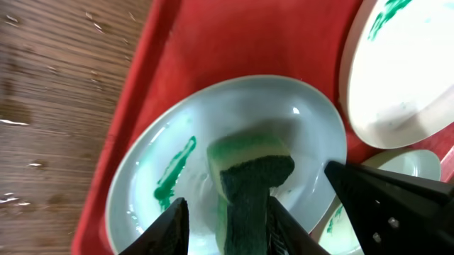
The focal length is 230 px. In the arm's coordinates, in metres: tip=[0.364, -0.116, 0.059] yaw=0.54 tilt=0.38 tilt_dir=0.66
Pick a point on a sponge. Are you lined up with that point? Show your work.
Sponge: pixel (251, 163)
Going straight down, the gripper lands at: (189, 142)
Error right in the image ~ 0.031 m
Error up in the image ~ -0.005 m
Image right, in the arm's axes = (cos(yaw), sin(yaw)) = (cos(0.54), sin(0.54)) = (0.858, 0.514)
Image up, in the arm's axes = (-sin(yaw), cos(yaw)) = (-0.514, 0.858)
Move = error right * image right + error up * image up = 0.031 * (0.858, 0.514) + (-0.005) * (-0.514, 0.858) = (0.029, 0.012) m
Target = tip + move = (0.364, -0.116) + (0.029, 0.012) = (0.393, -0.104) m
Length of the move = sqrt(0.029**2 + 0.012**2) = 0.031 m
Lined up (within 0.02 m)? 0.031 >= 0.02, so no
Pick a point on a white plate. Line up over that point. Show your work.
White plate: pixel (268, 103)
Going straight down, the gripper lands at: (189, 142)
Error right in the image ~ 0.056 m
Error up in the image ~ 0.021 m
Image right, in the arm's axes = (cos(yaw), sin(yaw)) = (cos(0.54), sin(0.54)) = (0.858, 0.514)
Image up, in the arm's axes = (-sin(yaw), cos(yaw)) = (-0.514, 0.858)
Move = error right * image right + error up * image up = 0.056 * (0.858, 0.514) + 0.021 * (-0.514, 0.858) = (0.037, 0.047) m
Target = tip + move = (0.364, -0.116) + (0.037, 0.047) = (0.401, -0.069) m
Length of the move = sqrt(0.037**2 + 0.047**2) = 0.060 m
Lined up to begin with (within 0.02 m)? 0.060 >= 0.02, so no
